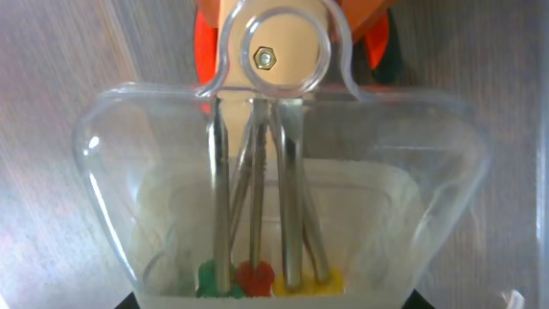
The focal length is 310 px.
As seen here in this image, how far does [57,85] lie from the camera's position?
5.92 inches

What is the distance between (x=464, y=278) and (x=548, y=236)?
0.133 ft

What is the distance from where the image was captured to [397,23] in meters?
0.12

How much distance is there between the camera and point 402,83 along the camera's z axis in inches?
5.07

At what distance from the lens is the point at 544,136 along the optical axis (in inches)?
5.06

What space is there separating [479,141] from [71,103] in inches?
7.52

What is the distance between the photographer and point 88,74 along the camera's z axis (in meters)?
0.15

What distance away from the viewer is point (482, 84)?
0.411 ft

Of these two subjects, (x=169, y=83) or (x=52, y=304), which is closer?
(x=169, y=83)

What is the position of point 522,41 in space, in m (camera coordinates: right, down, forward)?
(0.093, -0.042, 0.118)

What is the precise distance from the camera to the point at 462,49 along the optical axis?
12.2 cm

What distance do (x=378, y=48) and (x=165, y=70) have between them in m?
0.09

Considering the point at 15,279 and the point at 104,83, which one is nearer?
the point at 104,83

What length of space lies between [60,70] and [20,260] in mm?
136

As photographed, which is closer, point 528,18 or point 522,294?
point 528,18

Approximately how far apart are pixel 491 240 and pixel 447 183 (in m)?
0.04

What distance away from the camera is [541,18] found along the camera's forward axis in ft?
0.38

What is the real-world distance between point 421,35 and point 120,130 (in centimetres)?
14.4

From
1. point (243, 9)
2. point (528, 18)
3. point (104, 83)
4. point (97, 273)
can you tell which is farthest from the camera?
point (97, 273)

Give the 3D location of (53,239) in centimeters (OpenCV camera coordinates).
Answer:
(-13.7, 5.2, 18.7)

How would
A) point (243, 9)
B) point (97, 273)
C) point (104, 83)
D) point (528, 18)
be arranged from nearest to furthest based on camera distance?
point (243, 9) < point (528, 18) < point (104, 83) < point (97, 273)

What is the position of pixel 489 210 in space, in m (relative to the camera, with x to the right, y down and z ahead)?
(0.097, 0.025, 0.143)

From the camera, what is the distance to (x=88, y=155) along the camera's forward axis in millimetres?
162
